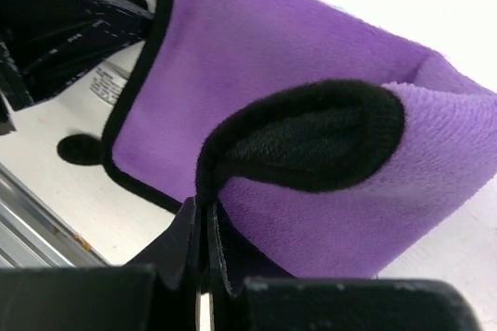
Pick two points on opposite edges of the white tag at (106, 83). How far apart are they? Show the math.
Actual size ≈ 2.0 cm
Edges: (98, 96), (115, 71)
Apparent size = √((115 − 98)² + (96 − 71)²) = 30 px
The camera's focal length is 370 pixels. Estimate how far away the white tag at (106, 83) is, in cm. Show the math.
Depth = focal length × actual size / apparent size = 370 × 2.0 / 30 = 24.7 cm
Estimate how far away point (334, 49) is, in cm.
18.3
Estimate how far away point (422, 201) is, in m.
0.11
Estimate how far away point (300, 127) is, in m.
0.11
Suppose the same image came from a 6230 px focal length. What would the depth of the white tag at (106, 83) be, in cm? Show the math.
Depth = focal length × actual size / apparent size = 6230 × 2.0 / 30 = 415.3 cm
